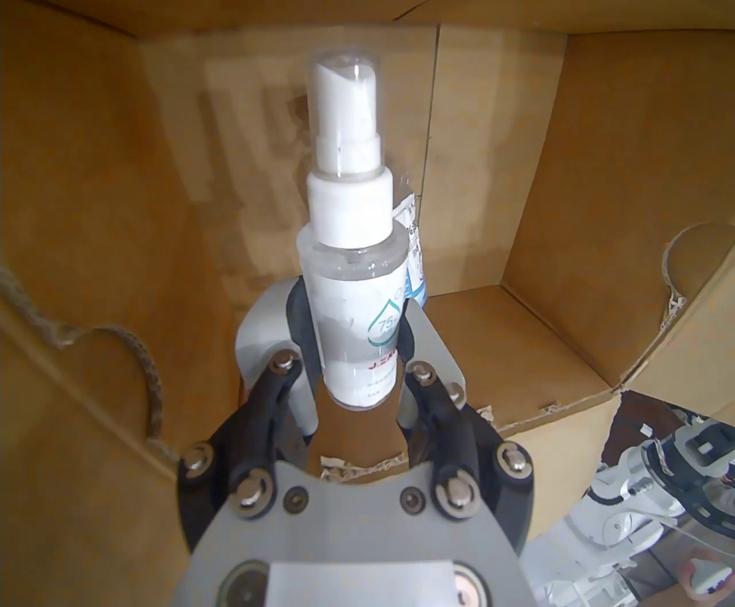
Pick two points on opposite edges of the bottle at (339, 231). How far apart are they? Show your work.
Actual span ≈ 3.7 cm
Edges: (296, 239), (395, 221)
Apparent span = sqrt((395 - 296)^2 + (239 - 221)^2) = 101 px
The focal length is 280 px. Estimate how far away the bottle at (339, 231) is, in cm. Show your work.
Distance = focal length * actual span / apparent span = 280 * 3.7 / 101 = 10.3 cm
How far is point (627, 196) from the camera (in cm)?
17.4
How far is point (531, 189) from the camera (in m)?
0.252
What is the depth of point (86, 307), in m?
0.080
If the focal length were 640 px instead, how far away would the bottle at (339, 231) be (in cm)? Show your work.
Distance = focal length * actual span / apparent span = 640 * 3.7 / 101 = 23.4 cm
